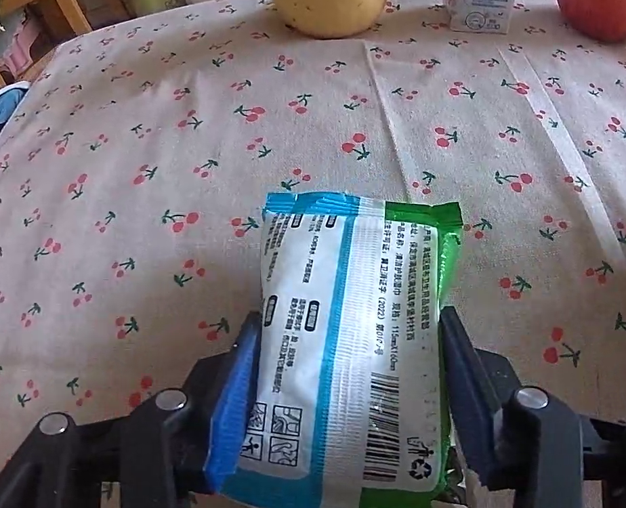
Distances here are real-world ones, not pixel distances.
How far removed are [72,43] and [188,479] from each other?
0.42m

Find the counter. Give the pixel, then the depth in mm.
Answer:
[290,124], 210 mm

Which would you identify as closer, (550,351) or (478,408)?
(478,408)

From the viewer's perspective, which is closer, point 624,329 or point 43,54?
point 624,329

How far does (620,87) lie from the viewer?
200 mm

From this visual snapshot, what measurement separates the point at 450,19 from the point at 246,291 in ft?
0.76

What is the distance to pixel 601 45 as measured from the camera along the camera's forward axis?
0.746ft

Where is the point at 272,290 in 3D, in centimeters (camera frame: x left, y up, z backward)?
(1.2, -1.1, -12.1)

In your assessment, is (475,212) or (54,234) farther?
(54,234)

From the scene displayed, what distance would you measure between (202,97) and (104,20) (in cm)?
153.6

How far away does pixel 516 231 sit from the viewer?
0.524 feet

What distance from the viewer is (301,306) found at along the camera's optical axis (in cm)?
11.5

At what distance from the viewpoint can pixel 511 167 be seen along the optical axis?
0.583 feet

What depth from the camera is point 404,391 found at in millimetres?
102

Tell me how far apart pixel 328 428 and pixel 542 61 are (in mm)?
254

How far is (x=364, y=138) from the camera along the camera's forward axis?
0.20 m

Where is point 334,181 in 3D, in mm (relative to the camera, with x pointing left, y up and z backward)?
(-9, 33, -185)

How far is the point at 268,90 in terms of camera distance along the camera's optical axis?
23.0cm
